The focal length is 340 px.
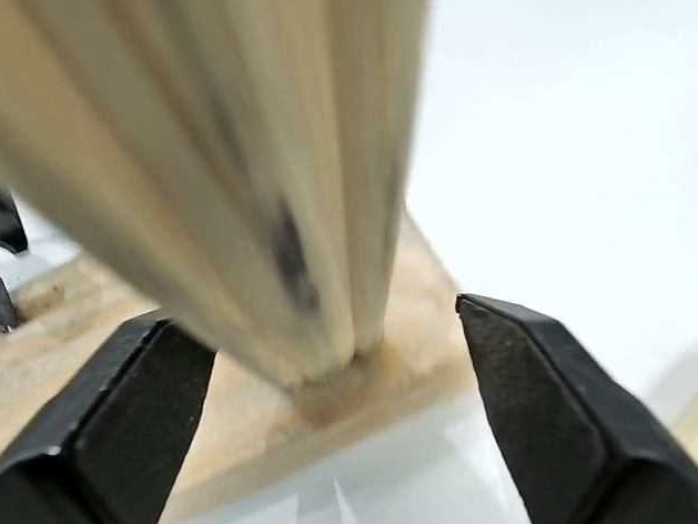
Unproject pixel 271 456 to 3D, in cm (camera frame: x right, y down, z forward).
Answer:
(-2.6, 6.5, 10.8)

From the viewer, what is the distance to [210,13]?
3.4 cm

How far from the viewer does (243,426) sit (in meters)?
0.112

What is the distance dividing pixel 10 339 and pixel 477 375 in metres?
0.215

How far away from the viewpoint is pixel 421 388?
0.109m

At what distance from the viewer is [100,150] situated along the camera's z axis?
39 millimetres

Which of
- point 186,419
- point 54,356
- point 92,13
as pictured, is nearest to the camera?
point 92,13

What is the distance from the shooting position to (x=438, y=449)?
0.105 m

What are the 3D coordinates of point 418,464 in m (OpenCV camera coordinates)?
(0.022, 0.065, 0.104)

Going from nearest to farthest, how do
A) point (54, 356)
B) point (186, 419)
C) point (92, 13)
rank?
point (92, 13) → point (186, 419) → point (54, 356)

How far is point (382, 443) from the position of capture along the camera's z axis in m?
0.106

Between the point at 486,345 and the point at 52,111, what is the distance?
8.7cm

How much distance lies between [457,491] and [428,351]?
4.2 centimetres

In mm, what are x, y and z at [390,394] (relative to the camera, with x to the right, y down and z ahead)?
(14, 44, 109)

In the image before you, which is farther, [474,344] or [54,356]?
[54,356]

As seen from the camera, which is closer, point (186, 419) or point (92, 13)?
point (92, 13)

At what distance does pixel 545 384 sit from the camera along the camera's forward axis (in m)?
0.059

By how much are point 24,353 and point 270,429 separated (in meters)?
0.135

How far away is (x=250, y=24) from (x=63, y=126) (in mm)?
23

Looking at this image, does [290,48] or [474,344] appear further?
[474,344]

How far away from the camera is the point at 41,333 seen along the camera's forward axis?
158mm

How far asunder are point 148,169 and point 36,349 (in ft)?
0.571

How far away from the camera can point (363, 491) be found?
0.343ft
